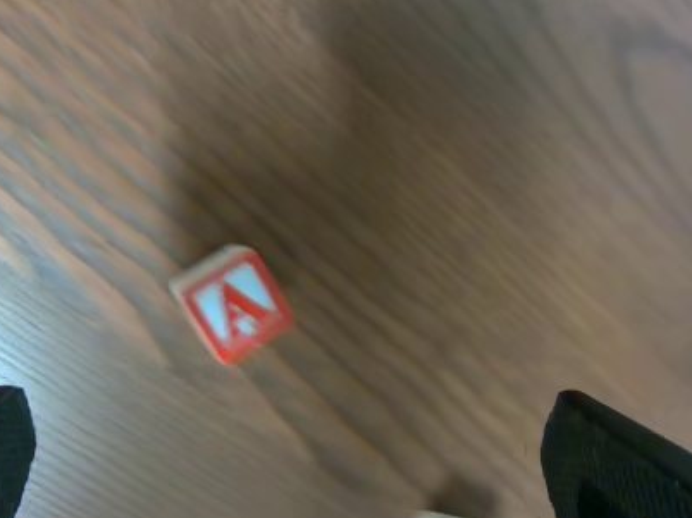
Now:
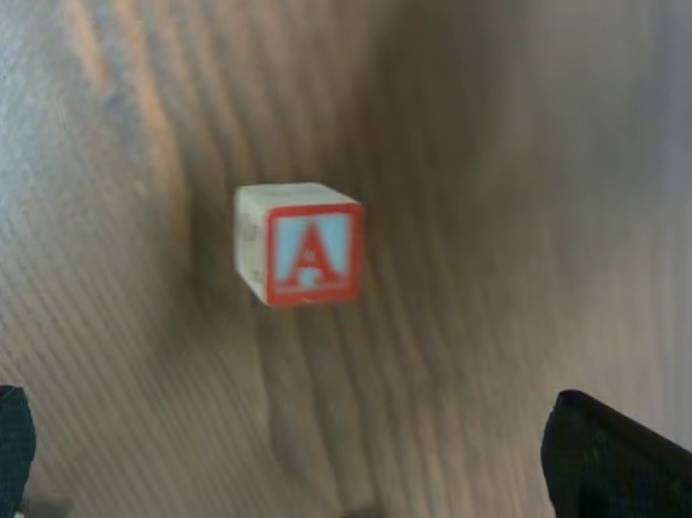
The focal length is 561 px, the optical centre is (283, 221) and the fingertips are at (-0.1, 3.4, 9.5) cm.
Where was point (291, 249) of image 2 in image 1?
[218, 311]
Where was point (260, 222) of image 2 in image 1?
[183, 303]
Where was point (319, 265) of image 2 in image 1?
[248, 312]
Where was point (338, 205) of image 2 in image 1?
[237, 259]
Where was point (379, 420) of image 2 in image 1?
[409, 403]
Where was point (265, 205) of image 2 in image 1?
[180, 289]
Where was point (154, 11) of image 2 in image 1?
[32, 195]
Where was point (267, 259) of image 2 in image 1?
[202, 327]
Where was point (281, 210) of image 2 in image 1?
[193, 286]
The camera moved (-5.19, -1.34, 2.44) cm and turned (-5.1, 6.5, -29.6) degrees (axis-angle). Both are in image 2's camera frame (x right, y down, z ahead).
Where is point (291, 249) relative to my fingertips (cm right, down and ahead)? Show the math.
In image 1: (218, 311)
Lens distortion: small
Without the rotation = (218, 311) rotated by (5.1, -6.5, 29.6) degrees = (132, 203)
Parallax in x = 132 - 291 = -159 px
Pixels from centre = 132 - 283 = -151 px
Depth = (focal length × move right - pixels from centre × move ahead) / parallax = (561 × (-5.19) - (-151) × 2.44) / (-159) = (-2911.59 - (-368.44)) / (-159) = -2543.15 / (-159) = 16.0 cm
Right of the camera = (x - centre x) × depth / focal length = (291 - 283) × 16.0 / 561 = 0.2 cm
Down from the camera = (y - centre y) × depth / focal length = (249 - 221) × 16.0 / 561 = 0.8 cm
Offset = (right, down, depth) - fingertips = (0.2, 0.8, 16.0) - (-0.1, 3.4, 9.5) = (0.3, -2.6, 6.5) cm
Is that point where the fingertips would close? no
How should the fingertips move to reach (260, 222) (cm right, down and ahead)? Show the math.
In image 1: (183, 303)
Lens distortion: small
Without the rotation = (183, 303) rotated by (5.1, -6.5, 29.6) degrees = (103, 179)
Parallax in x = 103 - 260 = -157 px
Pixels from centre = 103 - 283 = -180 px
Depth = (focal length × move right - pixels from centre × move ahead) / parallax = (561 × (-5.19) - (-180) × 2.44) / (-157) = (-2911.59 - (-439.2)) / (-157) = -2472.39 / (-157) = 15.7 cm
Right of the camera = (x - centre x) × depth / focal length = (260 - 283) × 15.7 / 561 = -0.6 cm
Down from the camera = (y - centre y) × depth / focal length = (222 - 221) × 15.7 / 561 = 0.0 cm
Offset = (right, down, depth) - fingertips = (-0.6, 0.0, 15.7) - (-0.1, 3.4, 9.5) = (-0.5, -3.4, 6.2) cm
Is that point where the fingertips would close? no
